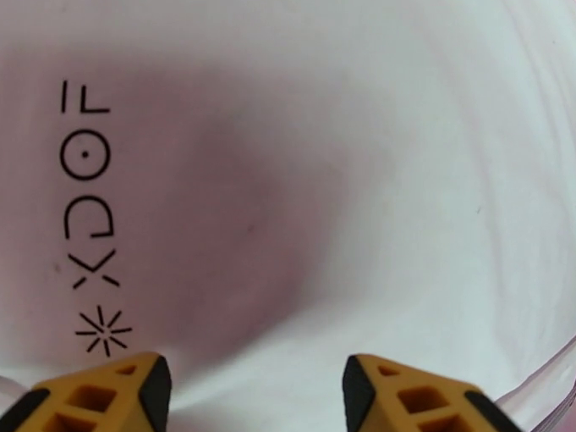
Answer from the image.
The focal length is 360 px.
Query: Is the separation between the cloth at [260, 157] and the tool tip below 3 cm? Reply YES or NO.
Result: NO
